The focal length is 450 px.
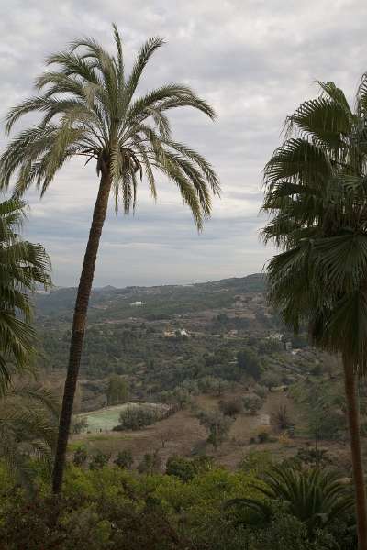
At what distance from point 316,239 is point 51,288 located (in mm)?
4241

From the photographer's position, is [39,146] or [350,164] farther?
[39,146]

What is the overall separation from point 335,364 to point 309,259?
96.9 feet

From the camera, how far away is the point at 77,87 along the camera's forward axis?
7891mm

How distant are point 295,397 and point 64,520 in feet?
78.5

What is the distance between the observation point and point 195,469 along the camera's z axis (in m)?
15.0

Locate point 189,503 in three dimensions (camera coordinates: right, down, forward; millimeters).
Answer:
(138, 5289, 10289)

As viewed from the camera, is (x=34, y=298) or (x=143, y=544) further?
(x=34, y=298)

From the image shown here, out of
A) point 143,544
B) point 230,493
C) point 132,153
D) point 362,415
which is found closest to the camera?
point 143,544

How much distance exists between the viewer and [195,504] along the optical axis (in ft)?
32.5

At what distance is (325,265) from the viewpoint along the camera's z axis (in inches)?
202

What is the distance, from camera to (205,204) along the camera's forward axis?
8.87 meters

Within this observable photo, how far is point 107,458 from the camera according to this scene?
58.9ft

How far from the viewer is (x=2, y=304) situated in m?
6.79

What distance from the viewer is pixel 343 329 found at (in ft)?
16.8

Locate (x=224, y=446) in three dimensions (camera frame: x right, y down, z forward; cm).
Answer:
(229, 965, 2497)

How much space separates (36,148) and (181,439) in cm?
2308

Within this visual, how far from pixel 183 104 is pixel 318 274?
495 cm

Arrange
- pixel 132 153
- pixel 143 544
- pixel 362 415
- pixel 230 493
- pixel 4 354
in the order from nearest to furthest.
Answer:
pixel 143 544 → pixel 4 354 → pixel 132 153 → pixel 230 493 → pixel 362 415

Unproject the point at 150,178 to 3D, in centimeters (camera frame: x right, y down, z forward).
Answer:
(-66, -192, 881)

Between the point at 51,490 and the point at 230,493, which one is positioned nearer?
the point at 51,490

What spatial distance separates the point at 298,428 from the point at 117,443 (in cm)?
1146

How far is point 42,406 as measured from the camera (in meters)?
9.38
